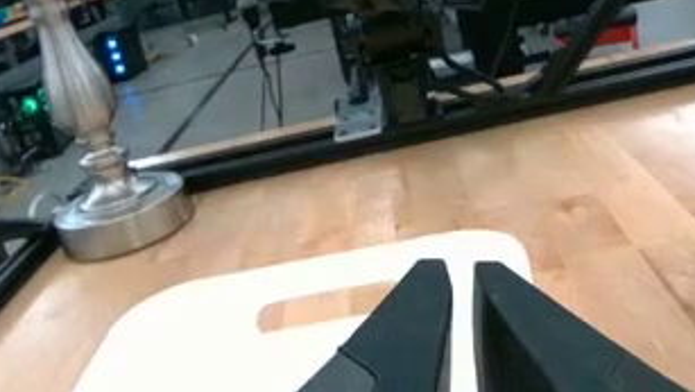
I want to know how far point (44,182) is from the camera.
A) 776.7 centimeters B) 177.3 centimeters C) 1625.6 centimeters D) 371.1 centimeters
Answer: D
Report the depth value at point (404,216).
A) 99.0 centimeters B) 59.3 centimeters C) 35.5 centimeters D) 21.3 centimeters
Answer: B
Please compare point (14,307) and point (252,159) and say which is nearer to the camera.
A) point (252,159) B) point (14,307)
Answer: B
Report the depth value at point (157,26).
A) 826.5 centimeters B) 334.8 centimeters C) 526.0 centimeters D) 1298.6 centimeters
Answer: C
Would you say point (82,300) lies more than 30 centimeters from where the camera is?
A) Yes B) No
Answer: A
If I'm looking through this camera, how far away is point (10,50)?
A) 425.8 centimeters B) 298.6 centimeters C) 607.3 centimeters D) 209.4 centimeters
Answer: A
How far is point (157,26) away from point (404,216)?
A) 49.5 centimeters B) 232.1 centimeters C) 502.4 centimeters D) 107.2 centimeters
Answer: C
